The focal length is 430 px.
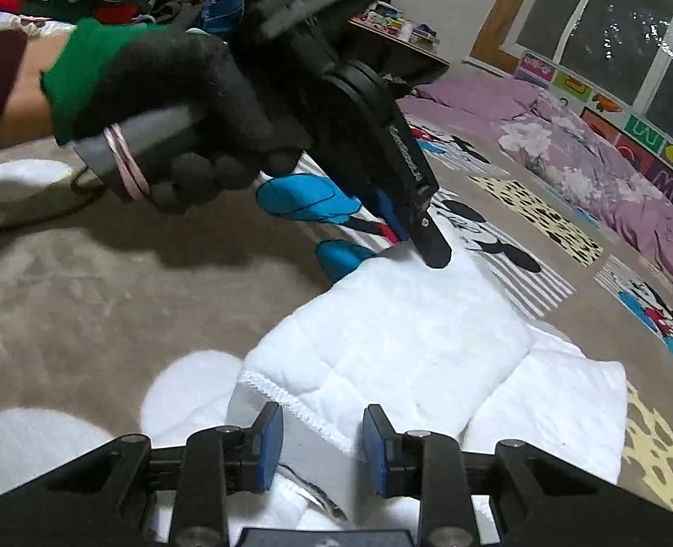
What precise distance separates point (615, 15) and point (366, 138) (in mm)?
1850

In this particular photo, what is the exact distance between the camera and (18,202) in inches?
8.86

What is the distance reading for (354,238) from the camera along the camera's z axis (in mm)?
349

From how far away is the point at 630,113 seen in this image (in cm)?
131.9

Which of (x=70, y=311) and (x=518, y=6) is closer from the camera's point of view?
(x=70, y=311)

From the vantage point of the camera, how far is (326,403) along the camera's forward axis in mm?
136

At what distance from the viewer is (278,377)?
0.13m

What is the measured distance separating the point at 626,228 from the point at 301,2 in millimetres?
1300

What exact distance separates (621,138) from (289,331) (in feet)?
5.76

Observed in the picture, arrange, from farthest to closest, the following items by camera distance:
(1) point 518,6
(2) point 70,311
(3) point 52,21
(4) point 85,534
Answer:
(1) point 518,6 → (3) point 52,21 → (2) point 70,311 → (4) point 85,534

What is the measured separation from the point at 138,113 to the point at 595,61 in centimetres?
183.7

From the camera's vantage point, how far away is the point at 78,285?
0.20 metres

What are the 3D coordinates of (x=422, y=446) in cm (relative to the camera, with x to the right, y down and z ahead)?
(2.0, 3.9, 9.1)

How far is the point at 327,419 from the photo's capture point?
0.435 feet

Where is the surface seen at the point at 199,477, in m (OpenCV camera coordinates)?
(-0.026, 0.038, 0.072)

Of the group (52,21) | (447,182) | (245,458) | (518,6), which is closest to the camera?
(245,458)

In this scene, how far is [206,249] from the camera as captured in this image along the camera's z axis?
26.1 cm

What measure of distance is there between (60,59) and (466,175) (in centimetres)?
69.3

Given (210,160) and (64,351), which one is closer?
(64,351)

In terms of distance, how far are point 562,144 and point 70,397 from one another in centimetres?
151.2

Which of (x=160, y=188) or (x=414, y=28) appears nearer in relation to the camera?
(x=160, y=188)

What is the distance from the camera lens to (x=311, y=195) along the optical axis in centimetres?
38.4

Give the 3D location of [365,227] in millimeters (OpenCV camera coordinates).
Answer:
(25, -40, 371)
